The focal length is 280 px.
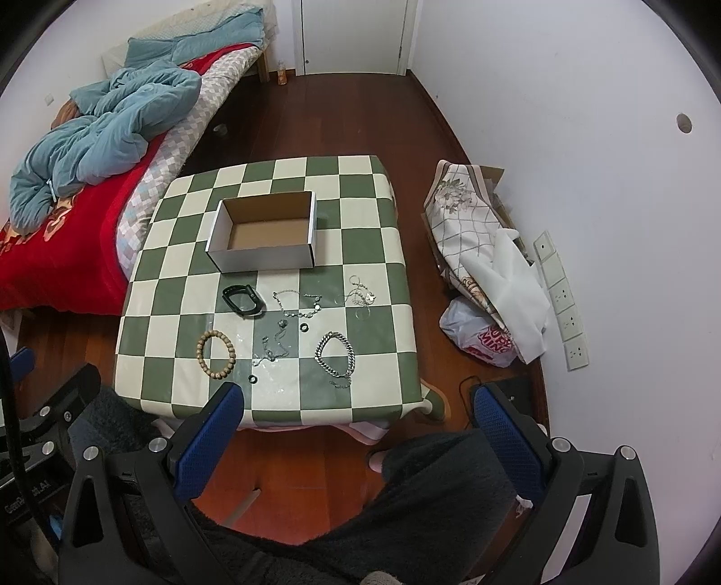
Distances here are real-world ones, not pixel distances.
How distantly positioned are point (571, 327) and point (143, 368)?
105.0 cm

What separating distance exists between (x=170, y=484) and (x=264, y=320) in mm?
403

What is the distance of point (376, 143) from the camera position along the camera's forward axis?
1.31 meters

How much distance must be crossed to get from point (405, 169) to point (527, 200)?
639mm

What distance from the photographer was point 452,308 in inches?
34.15

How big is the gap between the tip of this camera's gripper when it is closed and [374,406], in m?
0.29

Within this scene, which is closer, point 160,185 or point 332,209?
point 332,209

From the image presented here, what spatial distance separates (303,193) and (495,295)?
1.729ft

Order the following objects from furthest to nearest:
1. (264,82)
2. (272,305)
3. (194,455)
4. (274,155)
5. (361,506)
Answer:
(264,82) → (274,155) → (361,506) → (272,305) → (194,455)

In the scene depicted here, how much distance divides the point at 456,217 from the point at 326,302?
0.59 meters

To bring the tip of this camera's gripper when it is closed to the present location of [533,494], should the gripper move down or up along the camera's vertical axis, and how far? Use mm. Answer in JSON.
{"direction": "down", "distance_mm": 19}

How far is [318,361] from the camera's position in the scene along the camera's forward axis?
415mm

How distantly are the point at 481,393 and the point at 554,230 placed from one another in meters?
0.86

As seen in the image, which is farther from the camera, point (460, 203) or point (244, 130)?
point (244, 130)

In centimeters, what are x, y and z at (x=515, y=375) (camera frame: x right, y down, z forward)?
(55.7, 24.6, 85.5)

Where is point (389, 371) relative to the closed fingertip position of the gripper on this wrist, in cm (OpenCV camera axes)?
(4.5, 6.4, 28.5)

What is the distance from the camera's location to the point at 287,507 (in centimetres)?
66.3

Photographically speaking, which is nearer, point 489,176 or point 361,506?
point 361,506

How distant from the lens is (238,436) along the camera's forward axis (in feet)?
2.43

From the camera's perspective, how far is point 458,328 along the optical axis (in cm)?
83.1

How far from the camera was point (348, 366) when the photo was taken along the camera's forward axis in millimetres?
416

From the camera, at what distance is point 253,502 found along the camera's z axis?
65.7 cm

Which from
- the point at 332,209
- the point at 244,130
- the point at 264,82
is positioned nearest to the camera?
the point at 332,209

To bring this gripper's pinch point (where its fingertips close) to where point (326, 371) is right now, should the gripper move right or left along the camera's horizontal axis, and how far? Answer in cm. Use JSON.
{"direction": "left", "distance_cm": 5.0}

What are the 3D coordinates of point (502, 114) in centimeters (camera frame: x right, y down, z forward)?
(58.0, -77.4, 80.8)

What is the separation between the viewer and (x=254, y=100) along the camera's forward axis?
152.1 centimetres

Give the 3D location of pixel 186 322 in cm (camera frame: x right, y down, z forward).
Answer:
(-30.6, 2.9, 42.5)
